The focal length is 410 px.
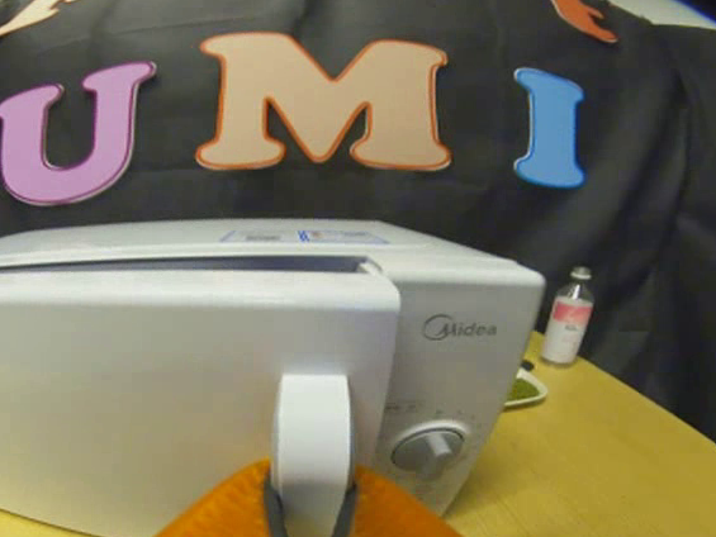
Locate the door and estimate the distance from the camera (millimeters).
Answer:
[100,398], 120 millimeters

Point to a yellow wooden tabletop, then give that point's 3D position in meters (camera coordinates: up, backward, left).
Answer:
[619, 486], at (-0.217, -0.272, -0.260)

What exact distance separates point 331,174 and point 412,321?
465 mm

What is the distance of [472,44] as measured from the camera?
1.865 ft

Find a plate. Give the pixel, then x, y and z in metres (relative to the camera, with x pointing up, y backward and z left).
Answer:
(525, 388), at (-0.158, -0.448, -0.210)

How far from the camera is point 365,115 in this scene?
0.569m

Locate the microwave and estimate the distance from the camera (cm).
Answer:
[466,309], 16.5 cm

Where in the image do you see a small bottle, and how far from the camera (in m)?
(568, 318), 0.523 m

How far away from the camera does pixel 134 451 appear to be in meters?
0.129

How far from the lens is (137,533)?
0.482ft

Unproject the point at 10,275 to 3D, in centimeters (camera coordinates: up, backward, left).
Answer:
(0.4, -11.9, 13.8)

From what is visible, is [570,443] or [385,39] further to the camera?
[385,39]

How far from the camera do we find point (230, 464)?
0.135 meters

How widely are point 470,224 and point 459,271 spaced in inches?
18.95

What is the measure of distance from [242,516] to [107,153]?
596mm

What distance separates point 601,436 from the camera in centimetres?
35.6

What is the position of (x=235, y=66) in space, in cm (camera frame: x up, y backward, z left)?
(34.4, -50.5, 16.5)

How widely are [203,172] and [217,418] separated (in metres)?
0.497

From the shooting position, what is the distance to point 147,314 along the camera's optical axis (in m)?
0.115

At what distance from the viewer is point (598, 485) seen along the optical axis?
274 mm

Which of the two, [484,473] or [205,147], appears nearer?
[484,473]

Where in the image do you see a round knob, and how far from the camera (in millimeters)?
[430,450], 176 millimeters

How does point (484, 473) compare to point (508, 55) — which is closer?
point (484, 473)
